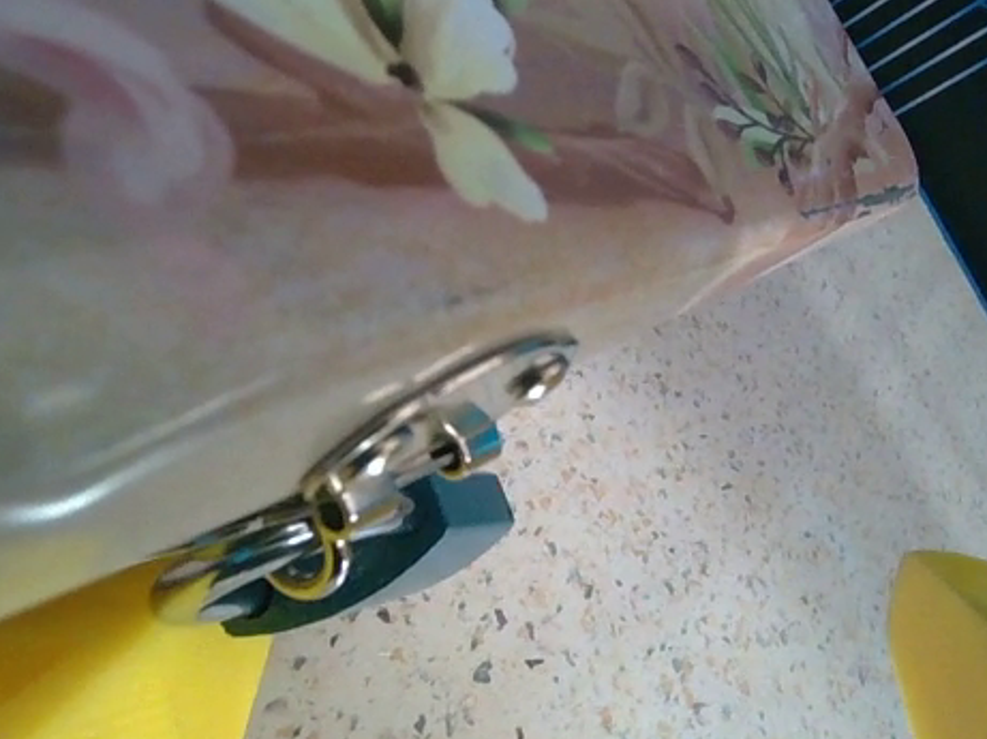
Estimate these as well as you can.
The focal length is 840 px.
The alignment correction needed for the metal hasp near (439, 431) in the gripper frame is 0 inches left and 1 inch up.
